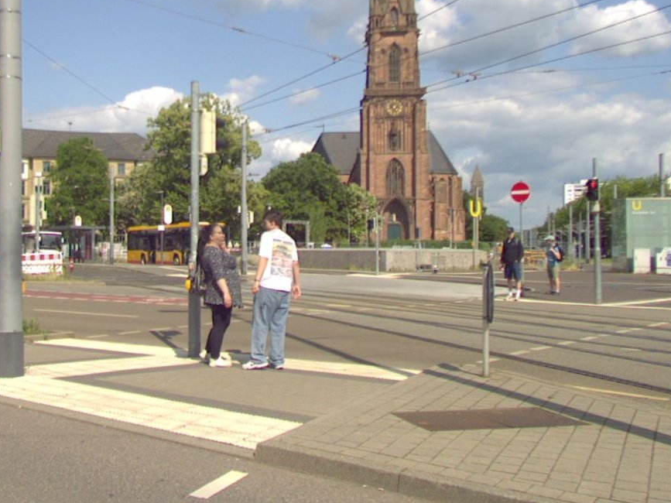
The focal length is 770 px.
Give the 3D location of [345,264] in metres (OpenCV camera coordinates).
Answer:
(0.50, 0.78, 51.64)

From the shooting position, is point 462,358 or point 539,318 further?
point 539,318

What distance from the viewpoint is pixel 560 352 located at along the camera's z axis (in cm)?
1101

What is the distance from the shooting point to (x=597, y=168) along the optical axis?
21.1 m

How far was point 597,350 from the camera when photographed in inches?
449

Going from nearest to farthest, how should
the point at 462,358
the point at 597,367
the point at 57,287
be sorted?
1. the point at 597,367
2. the point at 462,358
3. the point at 57,287

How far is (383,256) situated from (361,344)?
36.8 m

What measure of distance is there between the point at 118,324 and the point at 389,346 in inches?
220

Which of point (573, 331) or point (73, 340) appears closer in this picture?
point (73, 340)

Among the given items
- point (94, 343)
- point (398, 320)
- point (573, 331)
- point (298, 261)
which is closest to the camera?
point (298, 261)

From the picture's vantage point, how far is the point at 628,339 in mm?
12920

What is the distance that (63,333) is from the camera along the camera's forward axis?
485 inches

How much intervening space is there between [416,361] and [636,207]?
1608 inches

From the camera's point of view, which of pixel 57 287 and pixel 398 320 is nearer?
pixel 398 320

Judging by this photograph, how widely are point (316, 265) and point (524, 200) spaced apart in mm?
31470

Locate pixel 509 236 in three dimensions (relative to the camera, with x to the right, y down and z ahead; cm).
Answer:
(447, -40, 2179)

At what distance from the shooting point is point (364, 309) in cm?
1863

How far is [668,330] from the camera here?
581 inches

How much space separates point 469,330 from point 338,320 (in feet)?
8.42

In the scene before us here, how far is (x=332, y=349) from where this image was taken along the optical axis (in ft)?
36.7

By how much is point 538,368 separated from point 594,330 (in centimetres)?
531

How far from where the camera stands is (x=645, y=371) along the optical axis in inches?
372

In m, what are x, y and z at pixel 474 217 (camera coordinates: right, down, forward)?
(8.59, -2.21, 52.47)
